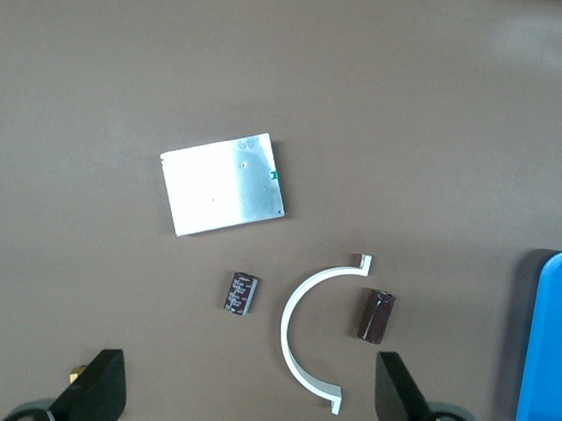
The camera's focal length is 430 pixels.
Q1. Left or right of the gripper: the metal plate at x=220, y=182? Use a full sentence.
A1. To line up with the metal plate at x=220, y=182, the gripper must shift left.

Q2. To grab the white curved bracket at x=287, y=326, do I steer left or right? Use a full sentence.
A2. To reach the white curved bracket at x=287, y=326, the hand has to go right.

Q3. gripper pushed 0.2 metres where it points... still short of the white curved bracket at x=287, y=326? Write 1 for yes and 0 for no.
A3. 1

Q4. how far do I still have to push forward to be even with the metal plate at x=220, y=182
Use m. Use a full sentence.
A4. The fingertips would come level with the metal plate at x=220, y=182 after a forward move of 0.342 metres.

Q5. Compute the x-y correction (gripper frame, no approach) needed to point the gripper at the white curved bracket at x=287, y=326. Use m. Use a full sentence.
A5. The gripper should go 0.022 metres to the right and 0.106 metres down.

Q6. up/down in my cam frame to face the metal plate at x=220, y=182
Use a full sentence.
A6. For pointing at the metal plate at x=220, y=182, the required shift in the wrist image is up.

